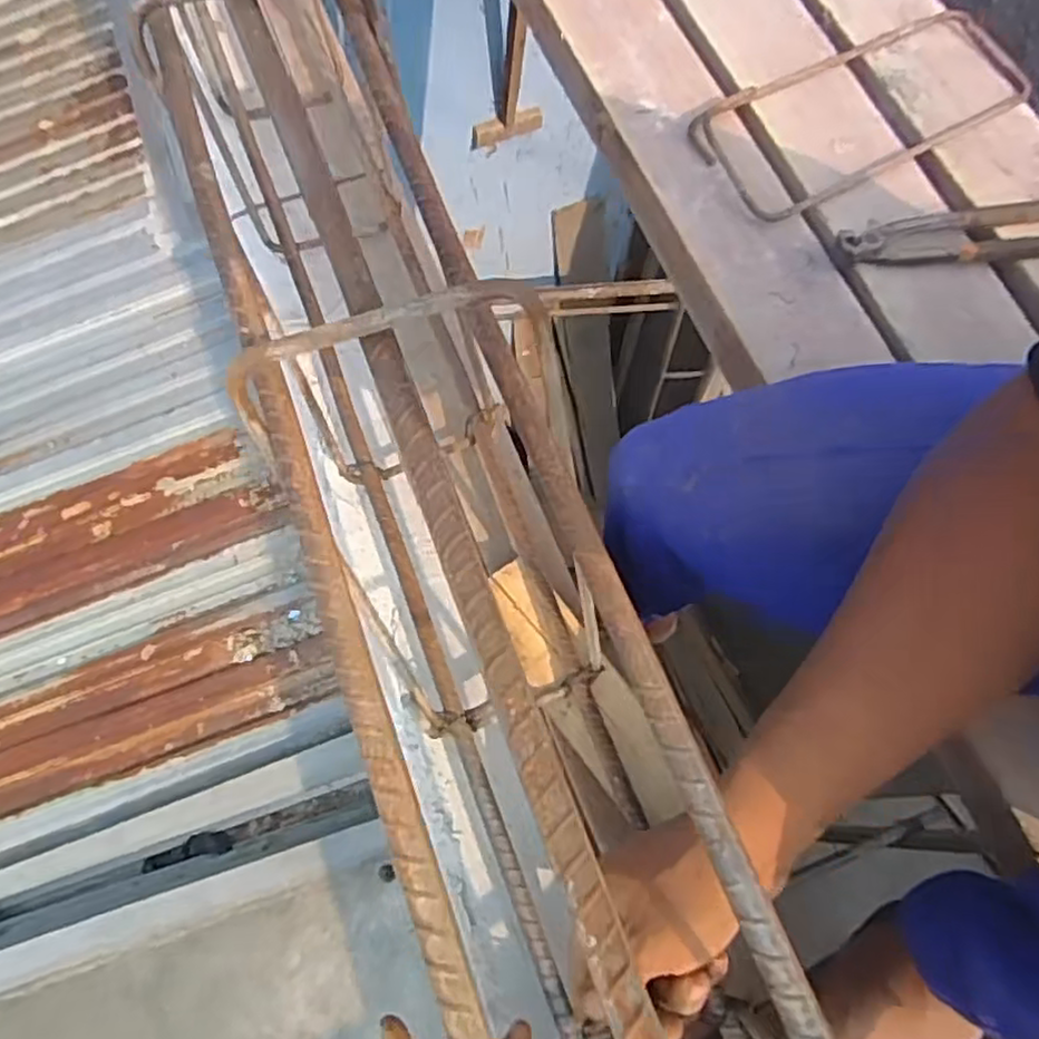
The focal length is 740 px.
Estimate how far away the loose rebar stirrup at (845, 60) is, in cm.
66.5
